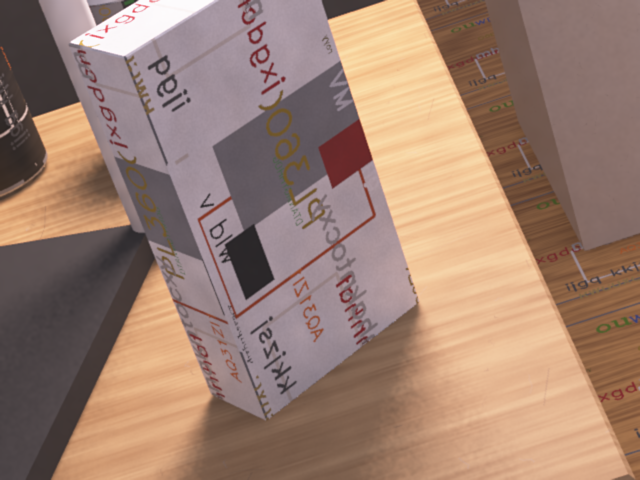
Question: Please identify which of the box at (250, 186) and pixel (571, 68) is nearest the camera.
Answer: Pretty sure it's the box at (250, 186).

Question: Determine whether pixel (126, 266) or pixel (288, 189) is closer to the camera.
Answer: Pixel (288, 189) is closest.

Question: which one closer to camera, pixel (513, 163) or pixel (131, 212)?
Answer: Pixel (131, 212) sits closer.

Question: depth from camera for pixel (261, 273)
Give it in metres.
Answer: Looks like 0.749 m.

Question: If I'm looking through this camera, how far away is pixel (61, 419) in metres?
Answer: Around 0.797 m.

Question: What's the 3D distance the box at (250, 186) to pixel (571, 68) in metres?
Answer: ~1.523 m

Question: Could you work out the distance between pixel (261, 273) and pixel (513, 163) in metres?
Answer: They're about 1.875 m apart.

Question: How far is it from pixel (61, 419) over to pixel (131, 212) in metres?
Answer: I'd say 0.149 m.

